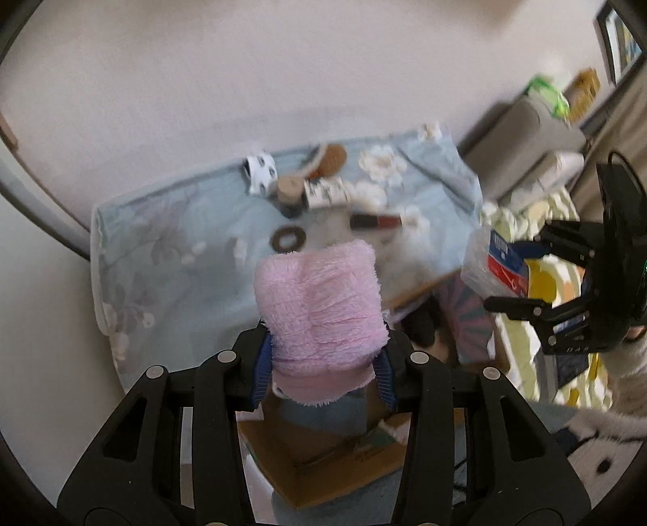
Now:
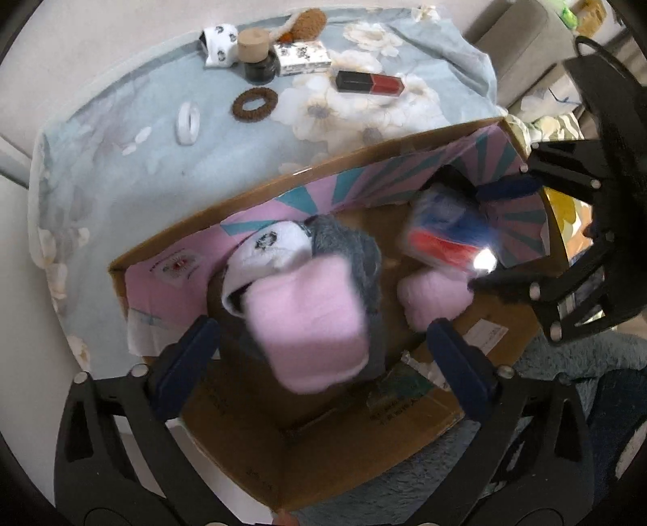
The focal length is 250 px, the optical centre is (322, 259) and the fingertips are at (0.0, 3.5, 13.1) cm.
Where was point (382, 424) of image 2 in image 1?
[363, 461]
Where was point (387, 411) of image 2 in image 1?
[366, 454]
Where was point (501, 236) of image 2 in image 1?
[461, 342]
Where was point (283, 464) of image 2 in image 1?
[296, 482]
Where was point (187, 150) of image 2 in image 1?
[239, 272]
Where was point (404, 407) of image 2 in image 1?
[377, 452]
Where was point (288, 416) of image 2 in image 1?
[300, 457]
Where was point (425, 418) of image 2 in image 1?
[388, 459]
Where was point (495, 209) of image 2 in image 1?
[458, 325]
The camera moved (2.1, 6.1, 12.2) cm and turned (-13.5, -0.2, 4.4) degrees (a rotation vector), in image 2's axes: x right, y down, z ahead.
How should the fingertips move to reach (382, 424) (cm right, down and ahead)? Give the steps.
Same point in image 1: (363, 461)
Lens distortion: too large to triangulate
Depth by eye ≈ 14.8 cm
Right of the camera ≈ 4.4 cm
Down from the camera ≈ 11.9 cm
Offset = (right, down, depth) − fingertips = (4.4, 11.9, 14.8) − (0.0, 3.5, 13.1) = (4.4, 8.4, 1.7) cm
Between the fingers? no
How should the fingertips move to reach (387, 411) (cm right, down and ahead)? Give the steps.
Same point in image 1: (366, 454)
Lens distortion: too large to triangulate
Depth by eye ≈ 15.9 cm
Right of the camera ≈ 5.0 cm
Down from the camera ≈ 11.6 cm
Offset = (right, down, depth) − fingertips = (5.0, 11.6, 15.9) − (0.0, 3.5, 13.1) = (5.0, 8.1, 2.8) cm
Between the fingers? no
